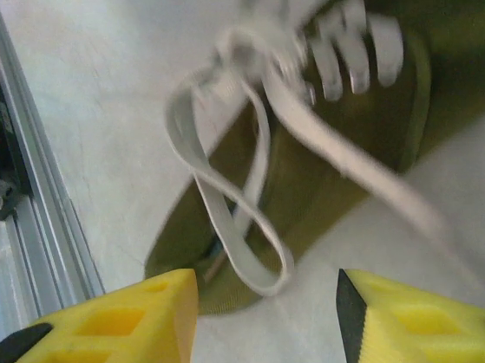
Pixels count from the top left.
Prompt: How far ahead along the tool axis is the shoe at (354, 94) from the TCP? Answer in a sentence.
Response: Moving straight along its axis, the tool tip reaches the level of the shoe at (354, 94) after 7.4 cm.

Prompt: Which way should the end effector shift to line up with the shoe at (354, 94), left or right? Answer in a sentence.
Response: In the photo, the shoe at (354, 94) is found to the right of the gripper.

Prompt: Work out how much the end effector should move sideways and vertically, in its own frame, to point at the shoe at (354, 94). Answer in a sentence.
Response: The in-plane displacement from the gripper axis to the shoe at (354, 94) amounts to 3.7 cm to the right and 3.3 cm up.

